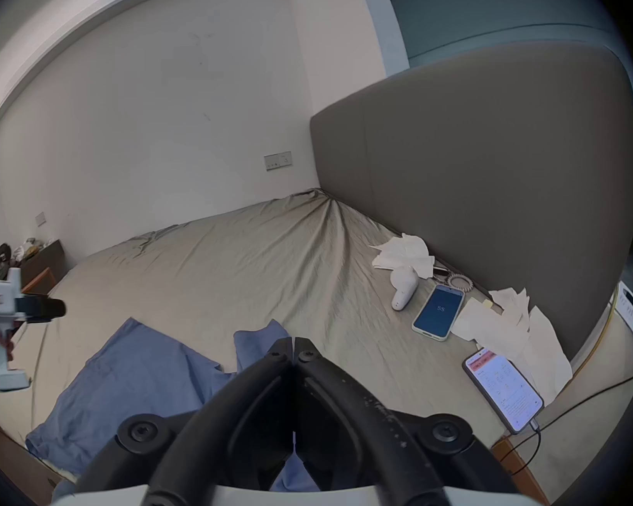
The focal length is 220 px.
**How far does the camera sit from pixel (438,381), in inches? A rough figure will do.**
11

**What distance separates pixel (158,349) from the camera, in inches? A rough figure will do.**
15

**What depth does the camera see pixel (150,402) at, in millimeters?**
259

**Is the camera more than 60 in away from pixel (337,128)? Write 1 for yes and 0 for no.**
0

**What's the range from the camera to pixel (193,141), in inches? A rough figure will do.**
44

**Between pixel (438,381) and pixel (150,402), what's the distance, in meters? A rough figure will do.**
0.49

